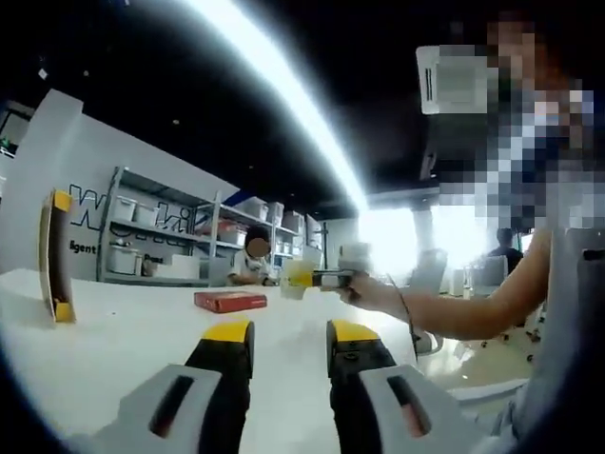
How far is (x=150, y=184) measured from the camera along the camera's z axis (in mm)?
2021

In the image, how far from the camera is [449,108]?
4.873ft

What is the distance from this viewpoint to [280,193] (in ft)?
15.472

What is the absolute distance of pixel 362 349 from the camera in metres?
0.075

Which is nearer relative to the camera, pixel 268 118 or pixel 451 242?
pixel 268 118

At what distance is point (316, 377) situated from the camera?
21.3 centimetres

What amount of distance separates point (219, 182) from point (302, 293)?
12.356 ft

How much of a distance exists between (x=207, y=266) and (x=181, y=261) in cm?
46.7

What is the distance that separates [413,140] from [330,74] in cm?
167.6

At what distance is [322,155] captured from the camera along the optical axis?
3252 mm

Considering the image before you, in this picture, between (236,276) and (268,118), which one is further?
(268,118)

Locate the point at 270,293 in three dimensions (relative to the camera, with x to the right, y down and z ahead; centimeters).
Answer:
(-20.1, 42.1, 121.9)

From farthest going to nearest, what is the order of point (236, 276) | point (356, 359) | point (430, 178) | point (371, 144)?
1. point (430, 178)
2. point (371, 144)
3. point (236, 276)
4. point (356, 359)

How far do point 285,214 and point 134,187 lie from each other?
3.535m

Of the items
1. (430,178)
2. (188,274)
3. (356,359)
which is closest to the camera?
(356,359)

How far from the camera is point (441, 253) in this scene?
3.070ft

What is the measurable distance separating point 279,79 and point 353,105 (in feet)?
3.274

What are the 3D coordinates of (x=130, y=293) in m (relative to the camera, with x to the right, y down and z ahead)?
(-0.718, 0.276, 0.579)

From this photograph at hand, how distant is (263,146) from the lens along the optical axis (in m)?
3.024

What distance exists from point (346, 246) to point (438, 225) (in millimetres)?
4641

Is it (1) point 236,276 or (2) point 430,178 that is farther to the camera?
(2) point 430,178

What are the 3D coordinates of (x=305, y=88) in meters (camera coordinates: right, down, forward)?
(0.048, -1.580, 1.920)

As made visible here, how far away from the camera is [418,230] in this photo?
13.636ft
